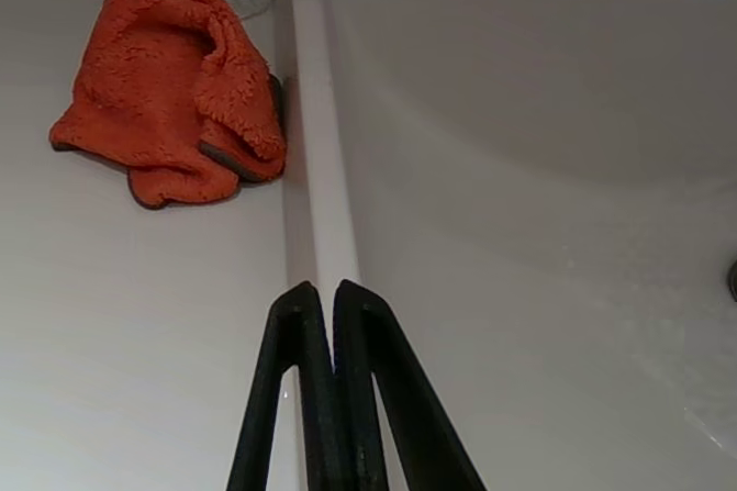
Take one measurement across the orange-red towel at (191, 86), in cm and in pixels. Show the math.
Real size ≈ 10.6 cm
Edge pixels: (143, 204), (226, 4)
Size in the image = √((226 − 143)² + (204 − 4)²) = 217 px
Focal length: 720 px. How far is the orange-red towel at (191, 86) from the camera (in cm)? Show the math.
Distance = focal length × real size ÷ size in the image = 720 × 10.6 ÷ 217 = 35.2 cm
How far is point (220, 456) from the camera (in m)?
0.277
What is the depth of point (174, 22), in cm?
34.9
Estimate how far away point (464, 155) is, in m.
0.454
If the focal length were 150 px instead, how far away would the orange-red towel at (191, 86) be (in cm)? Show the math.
Distance = focal length × real size ÷ size in the image = 150 × 10.6 ÷ 217 = 7.3 cm
